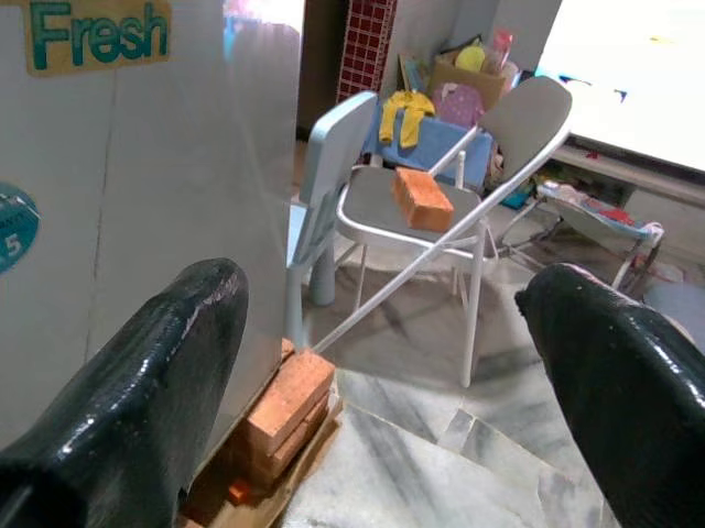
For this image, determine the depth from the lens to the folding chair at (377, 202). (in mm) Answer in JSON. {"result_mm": 1068}
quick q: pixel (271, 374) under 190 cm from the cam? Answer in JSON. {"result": true}
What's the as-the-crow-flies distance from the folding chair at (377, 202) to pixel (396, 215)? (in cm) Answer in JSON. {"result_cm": 6.3}
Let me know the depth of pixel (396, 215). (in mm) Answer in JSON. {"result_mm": 1032}
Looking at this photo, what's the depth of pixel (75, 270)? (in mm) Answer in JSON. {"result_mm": 342}
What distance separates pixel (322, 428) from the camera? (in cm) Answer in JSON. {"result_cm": 93.1}
